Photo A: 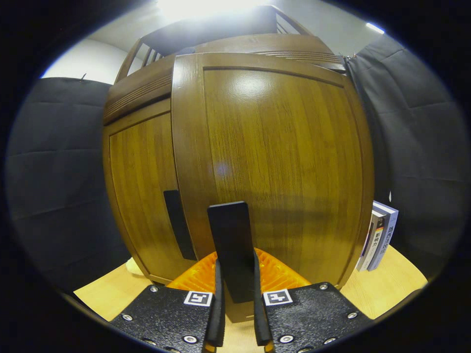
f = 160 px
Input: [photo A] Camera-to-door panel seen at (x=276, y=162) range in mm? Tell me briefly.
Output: Close to 142 millimeters.
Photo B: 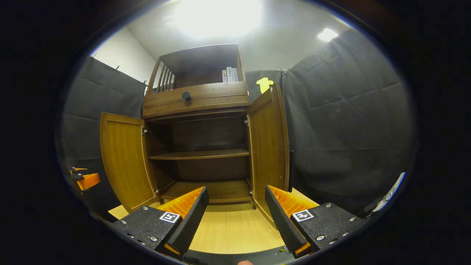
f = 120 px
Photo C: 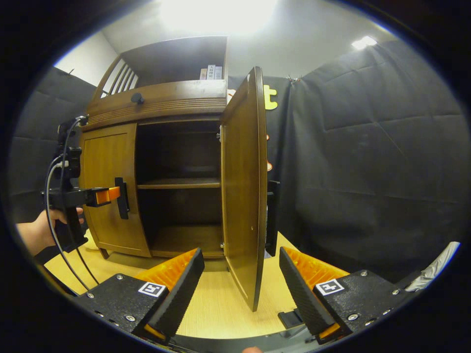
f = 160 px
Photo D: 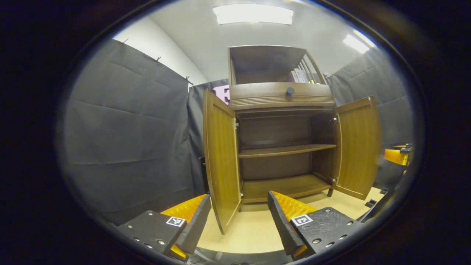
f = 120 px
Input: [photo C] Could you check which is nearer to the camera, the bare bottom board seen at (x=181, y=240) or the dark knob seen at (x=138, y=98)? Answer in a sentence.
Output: The dark knob is closer to the camera.
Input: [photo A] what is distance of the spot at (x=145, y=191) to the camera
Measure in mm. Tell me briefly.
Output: Roughly 190 millimeters.
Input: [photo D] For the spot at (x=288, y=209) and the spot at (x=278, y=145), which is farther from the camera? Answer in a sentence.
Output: The more distant is the spot at (x=278, y=145).
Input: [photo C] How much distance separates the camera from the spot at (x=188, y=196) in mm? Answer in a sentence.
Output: The spot at (x=188, y=196) sits about 688 millimeters away.
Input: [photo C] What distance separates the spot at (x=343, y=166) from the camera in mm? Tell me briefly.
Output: Roughly 601 millimeters.
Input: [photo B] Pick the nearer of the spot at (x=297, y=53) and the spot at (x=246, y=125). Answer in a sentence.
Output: The spot at (x=246, y=125) is in front.
